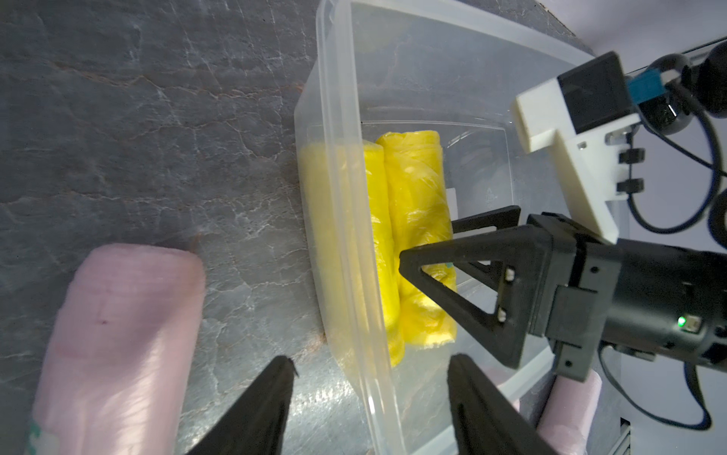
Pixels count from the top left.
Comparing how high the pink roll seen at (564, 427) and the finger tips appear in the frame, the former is lower.
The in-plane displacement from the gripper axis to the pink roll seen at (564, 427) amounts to 25.3 cm to the right and 27.3 cm down.
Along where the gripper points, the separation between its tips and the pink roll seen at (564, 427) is 11.6 cm.
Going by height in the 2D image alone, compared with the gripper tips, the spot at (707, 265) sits higher.
